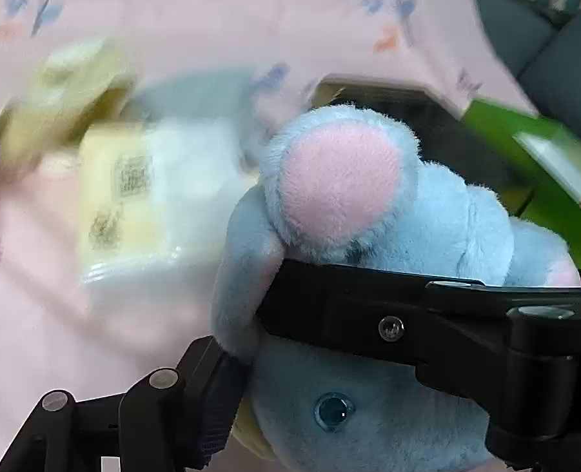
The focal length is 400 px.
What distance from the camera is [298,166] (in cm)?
8.2

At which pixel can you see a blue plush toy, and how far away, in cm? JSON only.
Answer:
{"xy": [363, 209], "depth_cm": 8.1}

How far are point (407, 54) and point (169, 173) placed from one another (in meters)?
0.514

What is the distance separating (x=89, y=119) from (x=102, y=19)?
314 millimetres

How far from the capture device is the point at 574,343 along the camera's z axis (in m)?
0.036

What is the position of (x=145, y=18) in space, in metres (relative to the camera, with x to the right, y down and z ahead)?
(-0.217, -0.295, 0.475)

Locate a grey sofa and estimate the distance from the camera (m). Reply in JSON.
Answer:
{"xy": [576, 48], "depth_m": 0.690}

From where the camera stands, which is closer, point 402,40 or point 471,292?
point 471,292

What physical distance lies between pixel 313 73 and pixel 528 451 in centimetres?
51.6

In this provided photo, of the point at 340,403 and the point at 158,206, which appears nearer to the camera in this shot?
the point at 340,403

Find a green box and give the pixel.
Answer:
(569, 184)

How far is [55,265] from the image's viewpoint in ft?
0.725

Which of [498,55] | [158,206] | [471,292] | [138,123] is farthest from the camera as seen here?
[498,55]

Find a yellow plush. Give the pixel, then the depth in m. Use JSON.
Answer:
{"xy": [60, 93], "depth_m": 0.224}

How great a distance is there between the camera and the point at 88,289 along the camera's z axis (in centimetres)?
17.9

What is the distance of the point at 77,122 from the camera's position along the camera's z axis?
0.242 meters

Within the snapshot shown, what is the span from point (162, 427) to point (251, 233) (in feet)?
0.151

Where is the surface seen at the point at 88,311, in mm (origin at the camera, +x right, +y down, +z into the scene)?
(-119, 45, 208)

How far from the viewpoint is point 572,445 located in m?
0.036

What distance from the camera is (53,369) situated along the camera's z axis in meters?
0.179

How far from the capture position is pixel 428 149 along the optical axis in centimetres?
24.3
